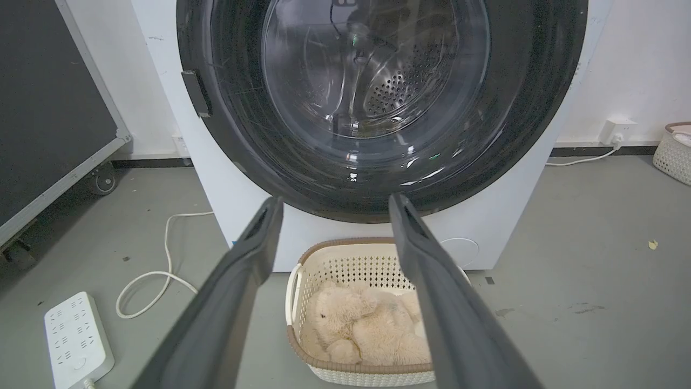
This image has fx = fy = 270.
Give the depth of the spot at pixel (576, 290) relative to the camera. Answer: About 590 millimeters.
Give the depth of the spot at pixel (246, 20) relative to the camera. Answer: About 324 millimeters.
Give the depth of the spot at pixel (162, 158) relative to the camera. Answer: About 1115 millimeters.
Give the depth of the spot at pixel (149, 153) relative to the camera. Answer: About 1103 millimeters.
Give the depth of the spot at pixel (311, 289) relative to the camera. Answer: About 531 millimeters.
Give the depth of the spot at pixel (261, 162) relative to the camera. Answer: About 407 millimeters.
